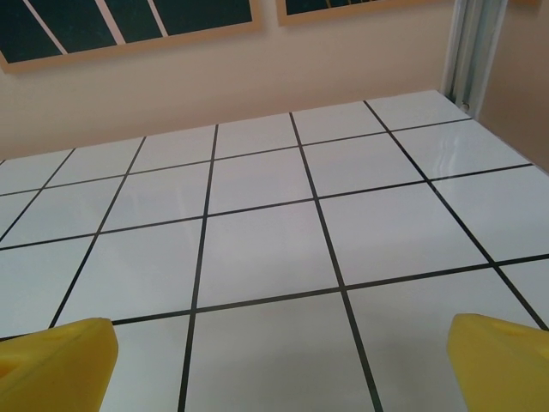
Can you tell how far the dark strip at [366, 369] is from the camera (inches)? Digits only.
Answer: 7.1
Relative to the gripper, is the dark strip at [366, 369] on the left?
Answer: no
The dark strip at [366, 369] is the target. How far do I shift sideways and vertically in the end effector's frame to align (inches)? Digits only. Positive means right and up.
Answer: 1.9, -3.3
